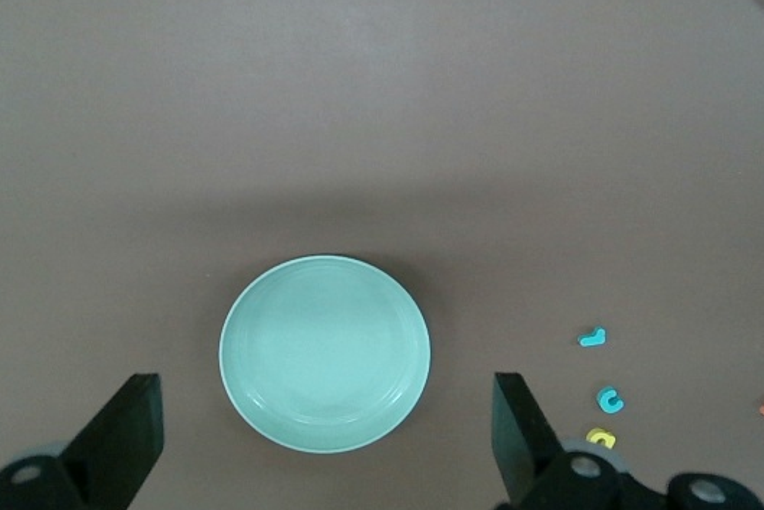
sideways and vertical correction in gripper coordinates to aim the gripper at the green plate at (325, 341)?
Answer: left 2.8 centimetres / down 13.4 centimetres
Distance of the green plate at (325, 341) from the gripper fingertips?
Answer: 39.6 centimetres
